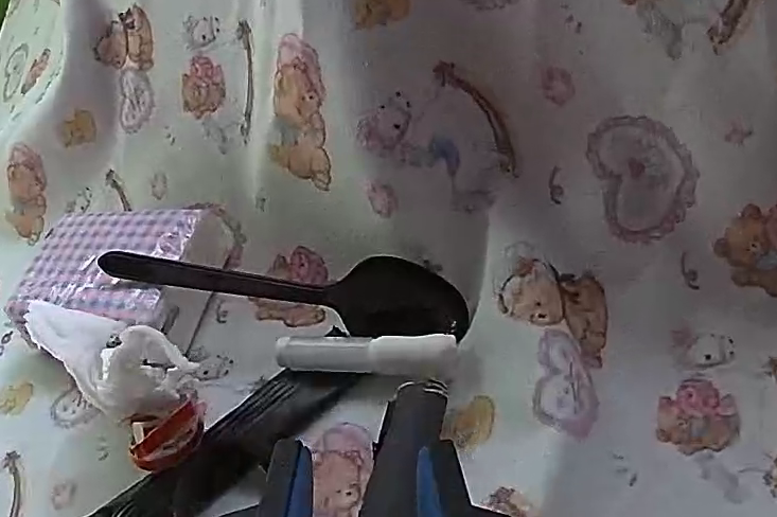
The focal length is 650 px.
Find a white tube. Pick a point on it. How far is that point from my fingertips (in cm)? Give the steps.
Where the fingertips would meet: pixel (368, 471), depth ≈ 12.9 cm
White tube: pixel (396, 355), depth ≈ 18.0 cm
Ahead = object depth - fingertip depth = 18.0 - 12.9 = 5.1 cm
Right of the fingertips ≈ 0.8 cm
Down from the fingertips ≈ -1.9 cm
Distance = sqrt(ahead^2 + right^2 + down^2) = sqrt(5.1^2 + 0.8^2 + (-1.9)^2) = 5.5 cm
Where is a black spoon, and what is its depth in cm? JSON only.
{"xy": [378, 298], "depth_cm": 18.7}
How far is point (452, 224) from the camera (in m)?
0.190
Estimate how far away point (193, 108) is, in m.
0.236
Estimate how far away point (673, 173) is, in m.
0.165
